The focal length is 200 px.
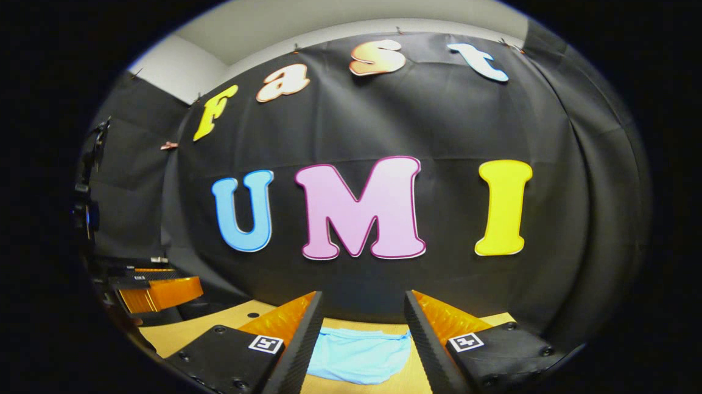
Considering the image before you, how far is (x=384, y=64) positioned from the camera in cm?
51.2

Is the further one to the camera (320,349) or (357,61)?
(357,61)

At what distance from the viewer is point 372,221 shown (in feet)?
1.683

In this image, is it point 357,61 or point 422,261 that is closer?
point 422,261

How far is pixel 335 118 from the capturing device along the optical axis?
21.74 inches

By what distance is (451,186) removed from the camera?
45.8 centimetres

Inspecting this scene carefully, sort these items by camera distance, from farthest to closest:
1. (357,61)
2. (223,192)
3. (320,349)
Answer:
(223,192), (357,61), (320,349)

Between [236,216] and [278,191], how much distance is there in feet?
0.716

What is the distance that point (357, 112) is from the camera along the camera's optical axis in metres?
0.536

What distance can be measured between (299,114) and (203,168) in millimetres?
519

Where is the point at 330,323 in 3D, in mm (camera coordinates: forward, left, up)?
(585, 84, -534)

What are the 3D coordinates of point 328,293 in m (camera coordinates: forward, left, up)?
(0.575, 0.080, -0.363)

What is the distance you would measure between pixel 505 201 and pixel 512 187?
5.0 centimetres

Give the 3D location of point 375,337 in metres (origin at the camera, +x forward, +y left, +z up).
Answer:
(0.470, -0.071, -0.511)

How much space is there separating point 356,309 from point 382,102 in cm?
76.5

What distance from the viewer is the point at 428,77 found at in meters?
0.471

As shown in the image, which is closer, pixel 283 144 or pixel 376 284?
pixel 376 284

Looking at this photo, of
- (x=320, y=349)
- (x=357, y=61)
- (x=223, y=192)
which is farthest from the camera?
(x=223, y=192)

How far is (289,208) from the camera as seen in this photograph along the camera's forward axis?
578 mm

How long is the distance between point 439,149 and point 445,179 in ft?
0.297

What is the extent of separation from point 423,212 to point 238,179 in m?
0.623

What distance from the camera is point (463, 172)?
44.8 cm

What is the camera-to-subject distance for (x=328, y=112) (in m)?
0.561
